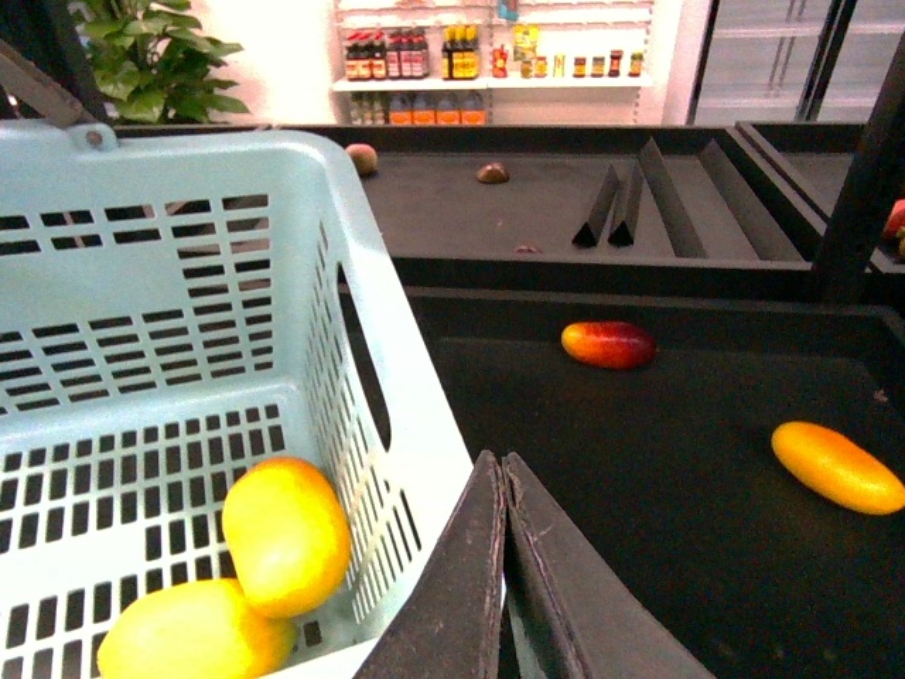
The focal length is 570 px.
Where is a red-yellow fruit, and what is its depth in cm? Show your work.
Pixel: (608, 344)
Edges: (562, 345), (655, 345)
Size in the image = 655 - 562 = 93 px
Real size ≈ 12.2 cm
Depth = focal length × real size / size in the image = 570 × 12.2 / 93 = 74.8 cm
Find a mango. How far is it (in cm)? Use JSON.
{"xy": [286, 532], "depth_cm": 29.4}
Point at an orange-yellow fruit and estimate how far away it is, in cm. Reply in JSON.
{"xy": [837, 468], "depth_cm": 55.4}
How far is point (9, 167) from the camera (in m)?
0.274
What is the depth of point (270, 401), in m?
0.427
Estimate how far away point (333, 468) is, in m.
0.356
